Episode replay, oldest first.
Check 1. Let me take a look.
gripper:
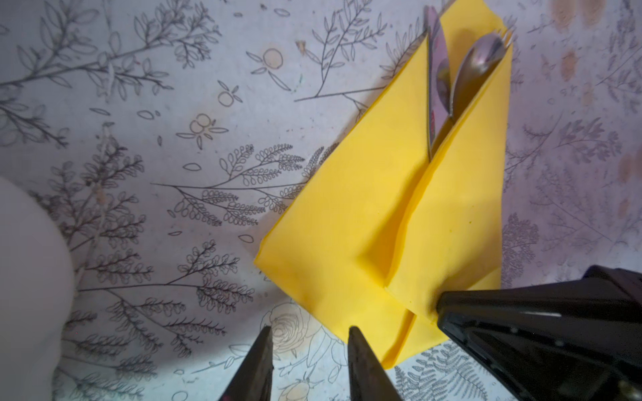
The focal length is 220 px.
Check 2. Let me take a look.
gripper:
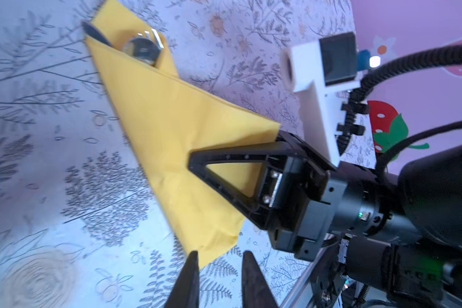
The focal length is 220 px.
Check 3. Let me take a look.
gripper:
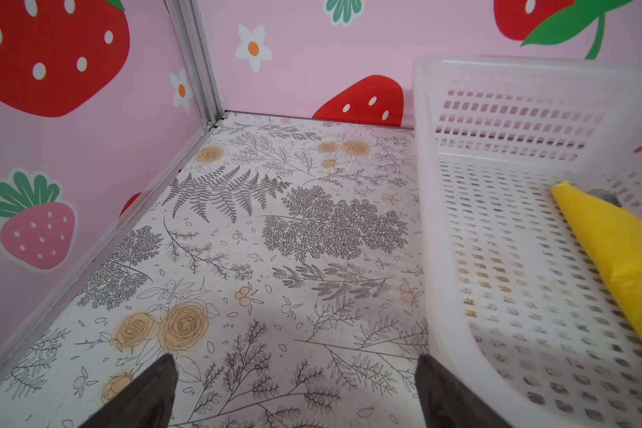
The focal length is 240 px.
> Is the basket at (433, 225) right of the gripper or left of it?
right
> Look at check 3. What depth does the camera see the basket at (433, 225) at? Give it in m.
0.117m
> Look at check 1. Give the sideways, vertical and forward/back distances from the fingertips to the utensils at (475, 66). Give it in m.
0.094m right / 0.099m up / 0.084m forward
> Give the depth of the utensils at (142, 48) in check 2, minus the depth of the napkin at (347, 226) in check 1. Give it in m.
0.047m
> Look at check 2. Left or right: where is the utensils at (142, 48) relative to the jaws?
left
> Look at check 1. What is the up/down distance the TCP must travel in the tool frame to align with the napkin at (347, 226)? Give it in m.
0.028m up
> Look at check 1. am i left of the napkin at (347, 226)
yes
